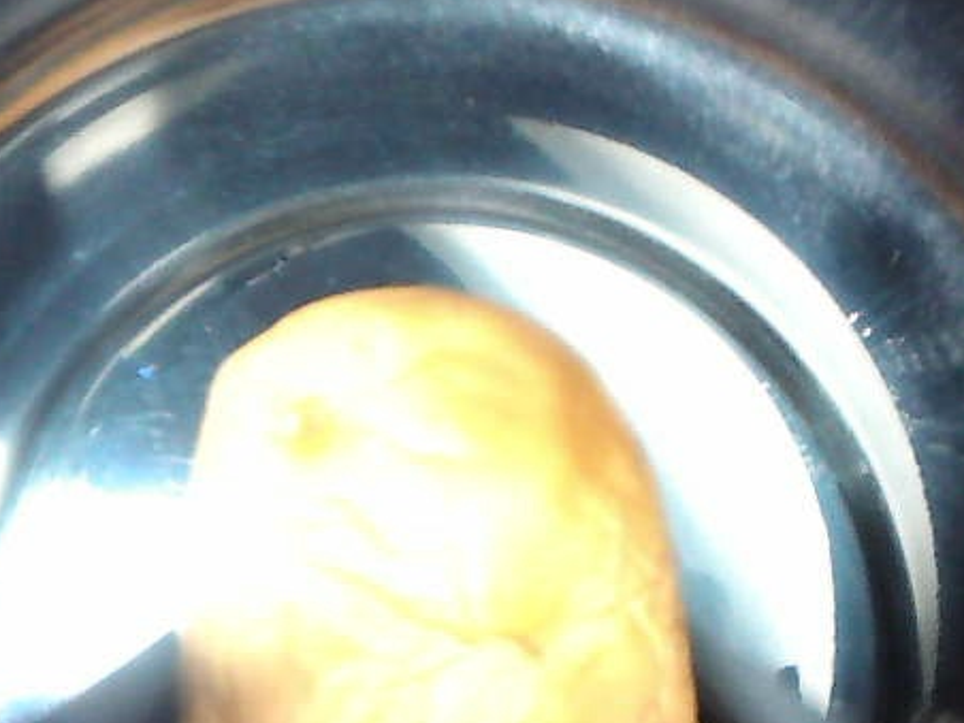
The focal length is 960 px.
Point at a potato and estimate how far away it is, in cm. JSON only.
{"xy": [440, 711], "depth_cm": 7.9}
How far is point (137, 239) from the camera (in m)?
0.137
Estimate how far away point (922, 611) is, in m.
0.135
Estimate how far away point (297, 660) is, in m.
0.083
